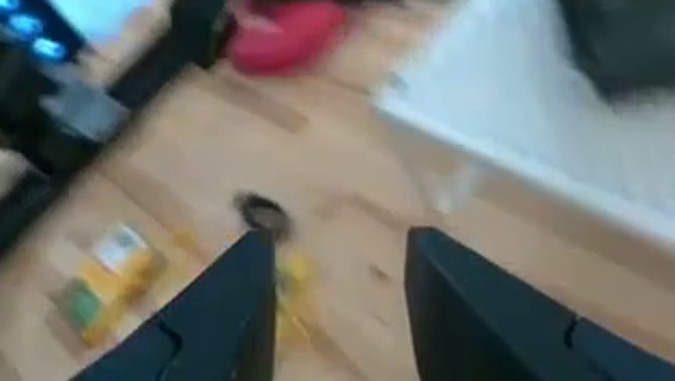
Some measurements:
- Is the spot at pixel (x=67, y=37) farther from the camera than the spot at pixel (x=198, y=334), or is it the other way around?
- the spot at pixel (x=67, y=37)
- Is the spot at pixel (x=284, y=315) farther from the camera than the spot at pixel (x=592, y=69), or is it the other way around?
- the spot at pixel (x=284, y=315)
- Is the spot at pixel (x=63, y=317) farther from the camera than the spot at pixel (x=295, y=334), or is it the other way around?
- the spot at pixel (x=63, y=317)
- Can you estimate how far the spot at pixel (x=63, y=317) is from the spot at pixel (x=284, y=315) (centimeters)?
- About 23.2 centimeters.
